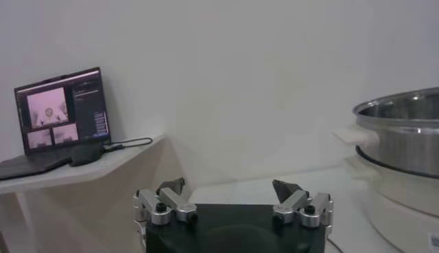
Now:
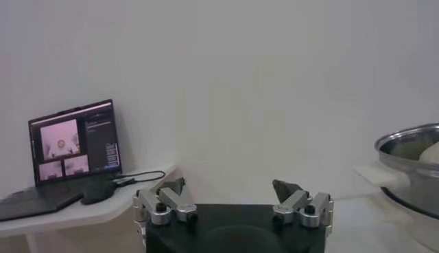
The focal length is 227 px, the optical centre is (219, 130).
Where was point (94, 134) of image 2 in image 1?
[82, 102]
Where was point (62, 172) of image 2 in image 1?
[51, 141]
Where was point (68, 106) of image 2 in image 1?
[54, 75]
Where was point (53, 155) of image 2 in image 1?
[42, 124]
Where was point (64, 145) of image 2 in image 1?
[52, 113]
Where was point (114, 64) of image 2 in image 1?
[101, 31]
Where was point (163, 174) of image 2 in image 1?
[151, 140]
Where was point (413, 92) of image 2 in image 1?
[398, 64]
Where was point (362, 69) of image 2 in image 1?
[351, 41]
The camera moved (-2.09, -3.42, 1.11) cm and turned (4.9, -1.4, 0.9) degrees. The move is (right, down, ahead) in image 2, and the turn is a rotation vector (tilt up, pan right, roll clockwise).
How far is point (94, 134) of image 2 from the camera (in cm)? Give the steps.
In image 1: (82, 102)
Lens distortion: small
With the camera's turn undone = (82, 102) rotated by (-4.9, 1.4, -0.9) degrees = (90, 124)
Disparity in y = 124 − 134 = -10 px
Pixels from centre = 124 − 130 = -6 px
Depth = (focal length × move down − pixels from centre × move ahead) / disparity = (227 × (-3.42) − (-6) × 1.11) / (-10) = (-776.34 − (-6.66)) / (-10) = -769.68 / (-10) = 77.0 cm
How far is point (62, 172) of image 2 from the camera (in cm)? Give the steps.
In image 1: (51, 141)
Lens distortion: small
With the camera's turn undone = (51, 141) rotated by (-4.9, 1.4, -0.9) degrees = (58, 163)
Disparity in y = 163 − 172 = -9 px, too small to triangulate
Depth by eye ≈ 77.6 cm
